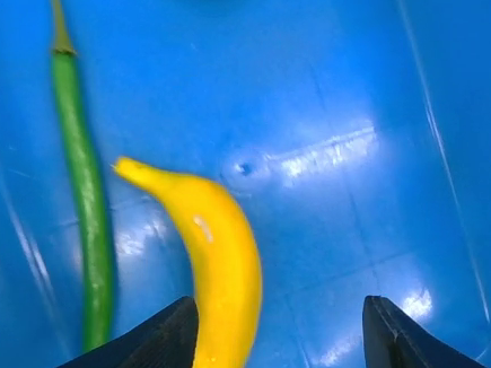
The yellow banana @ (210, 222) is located 10 cm from the end effector's fingertips.
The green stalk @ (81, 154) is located 15 cm from the end effector's fingertips.
